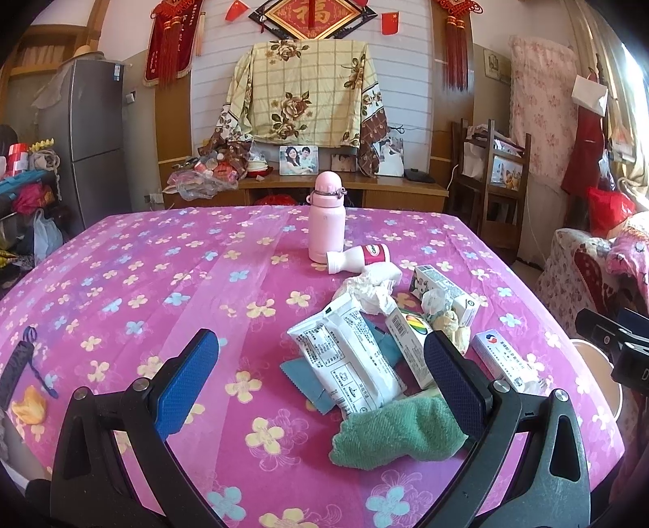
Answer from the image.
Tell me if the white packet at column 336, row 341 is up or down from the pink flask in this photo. down
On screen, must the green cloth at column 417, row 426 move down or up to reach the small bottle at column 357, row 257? up
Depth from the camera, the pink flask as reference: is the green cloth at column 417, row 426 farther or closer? closer
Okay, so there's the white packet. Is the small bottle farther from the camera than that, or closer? farther
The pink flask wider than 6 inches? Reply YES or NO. NO
